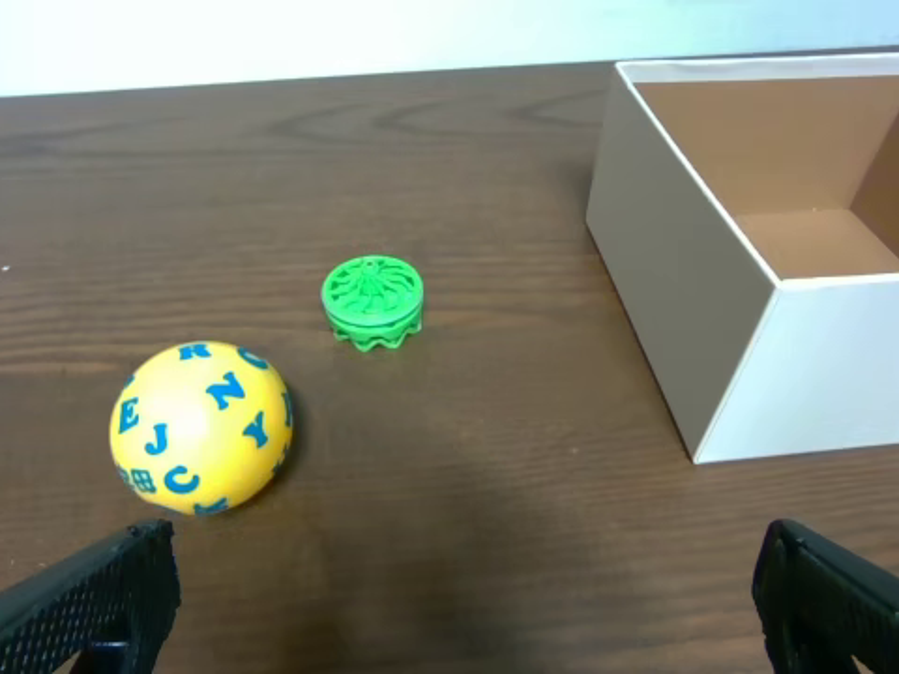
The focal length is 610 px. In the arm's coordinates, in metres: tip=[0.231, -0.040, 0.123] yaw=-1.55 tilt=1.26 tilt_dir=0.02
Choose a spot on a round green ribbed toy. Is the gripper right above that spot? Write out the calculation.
Round green ribbed toy: at (371, 291)
Going straight down, the gripper lands: below the picture
Gap right in the picture ≈ -0.042 m
Gap up in the picture ≈ 0.195 m
Picture right, in the arm's axes = (cos(yaw), sin(yaw)) = (cos(-1.55), sin(-1.55)) = (0.021, -1.000)
Picture up, in the arm's axes = (-sin(yaw), cos(yaw)) = (1.000, 0.021)
Move = gap right × picture right + gap up × picture up = -0.042 × (0.021, -1.000) + 0.195 × (1.000, 0.021) = (0.194, 0.046) m
Goal = tip + move = (0.231, -0.040) + (0.194, 0.046) = (0.425, 0.006) m
Distance to move = √(0.194² + 0.046²) = 0.199 m
Lined up (within 0.02 m)? 0.199 ≥ 0.02, so no
